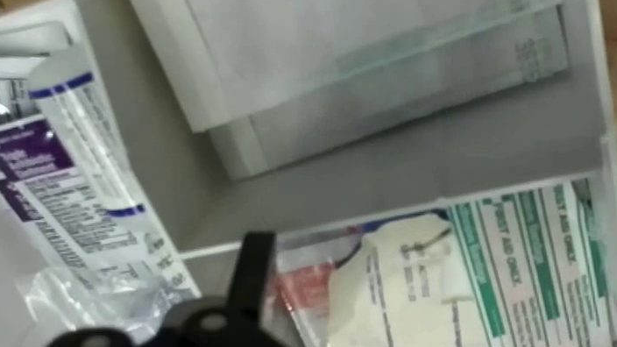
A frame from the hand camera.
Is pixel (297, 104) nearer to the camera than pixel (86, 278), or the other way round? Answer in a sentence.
It's pixel (297, 104).

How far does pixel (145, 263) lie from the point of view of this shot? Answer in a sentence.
The camera is 22.4 cm from pixel (145, 263).

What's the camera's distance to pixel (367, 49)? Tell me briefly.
Approximately 17.0 cm.

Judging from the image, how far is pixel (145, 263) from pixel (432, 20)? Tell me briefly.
About 12.8 cm.

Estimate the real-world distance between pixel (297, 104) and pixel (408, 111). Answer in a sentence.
It comes to 3.1 cm.

